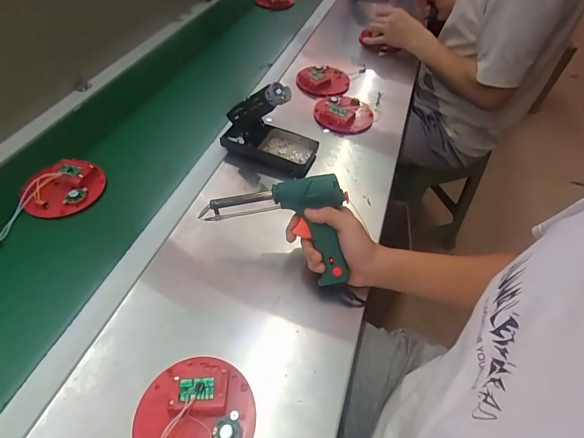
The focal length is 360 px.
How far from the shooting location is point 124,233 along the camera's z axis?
47.07 inches

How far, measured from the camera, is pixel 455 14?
0.833m

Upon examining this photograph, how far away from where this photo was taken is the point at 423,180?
3.430 feet

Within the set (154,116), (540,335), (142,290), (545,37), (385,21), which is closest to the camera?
(540,335)

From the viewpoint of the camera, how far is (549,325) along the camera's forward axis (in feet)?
0.711

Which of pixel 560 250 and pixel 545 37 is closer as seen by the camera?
pixel 560 250

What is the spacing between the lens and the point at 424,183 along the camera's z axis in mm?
1057

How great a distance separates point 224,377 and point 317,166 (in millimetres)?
383

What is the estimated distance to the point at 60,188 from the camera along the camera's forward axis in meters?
0.569

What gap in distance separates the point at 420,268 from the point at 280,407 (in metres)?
0.246

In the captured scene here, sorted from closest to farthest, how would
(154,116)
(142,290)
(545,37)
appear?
1. (142,290)
2. (545,37)
3. (154,116)

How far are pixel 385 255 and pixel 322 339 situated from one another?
0.133 meters

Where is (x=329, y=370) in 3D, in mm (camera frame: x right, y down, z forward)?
(44, 178, 418)

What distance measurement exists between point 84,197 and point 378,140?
528 mm

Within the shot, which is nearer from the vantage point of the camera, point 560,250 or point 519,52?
point 560,250

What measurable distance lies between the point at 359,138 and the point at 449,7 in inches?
23.03

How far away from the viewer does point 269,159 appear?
626mm

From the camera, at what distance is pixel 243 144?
0.645m

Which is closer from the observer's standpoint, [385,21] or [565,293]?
[565,293]

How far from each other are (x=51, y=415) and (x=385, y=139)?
2.165ft

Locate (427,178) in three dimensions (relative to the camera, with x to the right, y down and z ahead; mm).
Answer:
(399, -118, 1049)

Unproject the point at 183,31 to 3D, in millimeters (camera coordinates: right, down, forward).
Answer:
(-282, -485, 924)

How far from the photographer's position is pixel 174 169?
128.8cm
